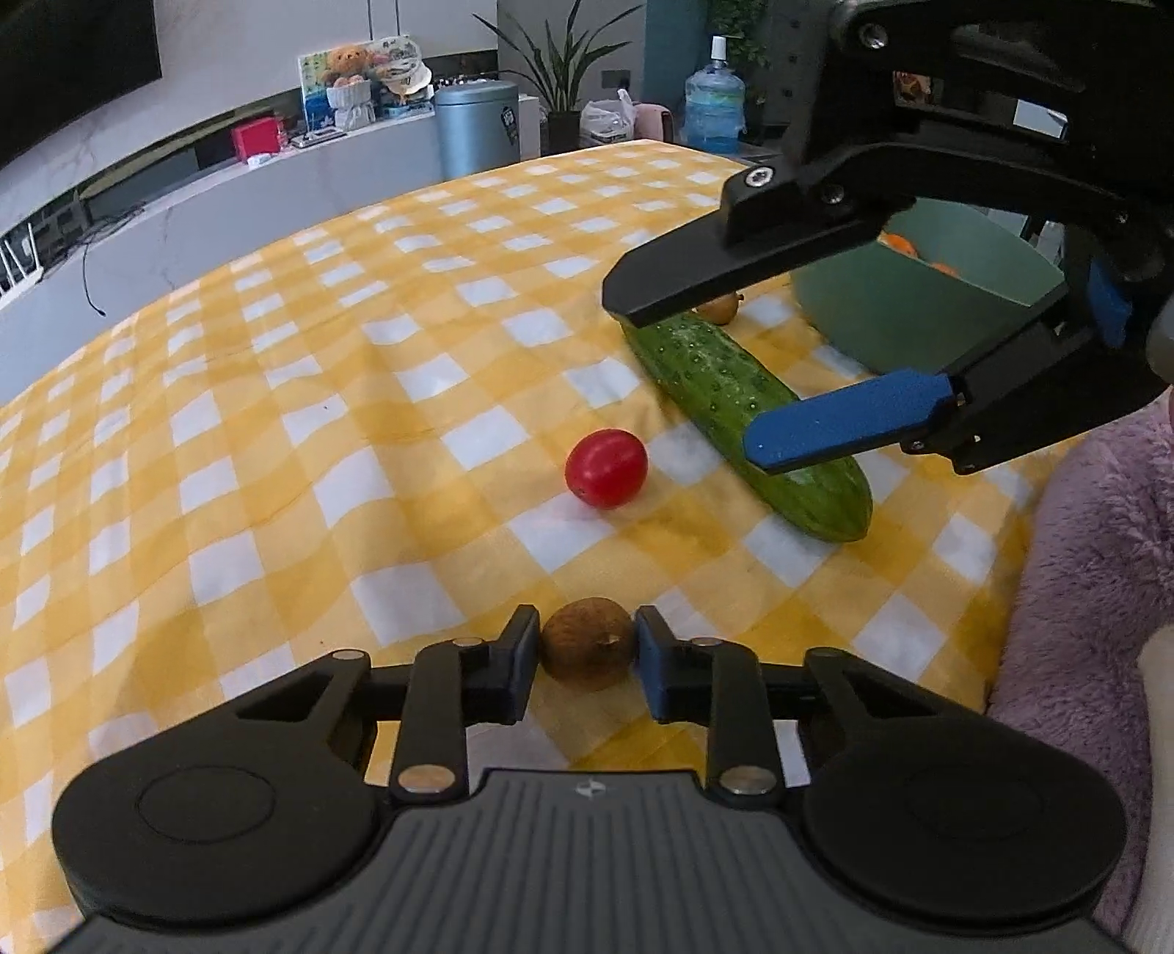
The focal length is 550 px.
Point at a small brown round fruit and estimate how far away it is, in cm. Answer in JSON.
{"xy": [588, 654], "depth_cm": 13.7}
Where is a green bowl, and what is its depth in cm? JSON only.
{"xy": [918, 294], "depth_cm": 20.1}
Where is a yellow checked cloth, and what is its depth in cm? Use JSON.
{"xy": [331, 441], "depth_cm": 21.7}
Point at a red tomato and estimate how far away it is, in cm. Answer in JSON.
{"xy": [606, 468], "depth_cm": 19.3}
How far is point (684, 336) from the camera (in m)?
0.226
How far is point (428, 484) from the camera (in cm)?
20.8
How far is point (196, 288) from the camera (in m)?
0.349
